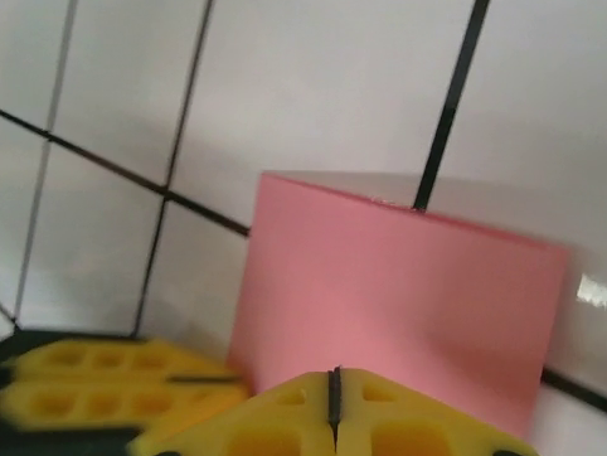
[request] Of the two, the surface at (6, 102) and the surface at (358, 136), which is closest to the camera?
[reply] the surface at (358, 136)
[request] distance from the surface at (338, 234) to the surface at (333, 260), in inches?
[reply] 0.3in
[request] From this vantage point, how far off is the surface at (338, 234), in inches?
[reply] 5.3in
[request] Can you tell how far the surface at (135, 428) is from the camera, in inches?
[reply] 4.8in
